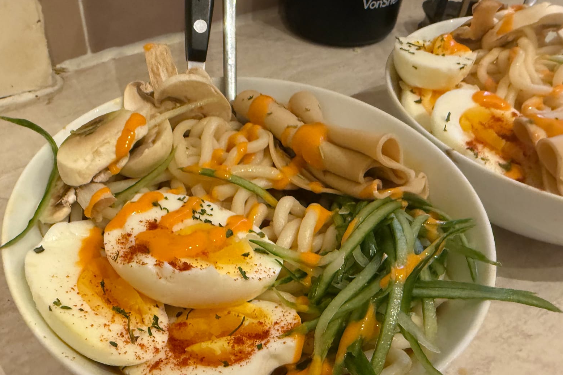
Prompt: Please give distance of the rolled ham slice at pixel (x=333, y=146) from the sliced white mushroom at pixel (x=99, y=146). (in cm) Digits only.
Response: 9.2

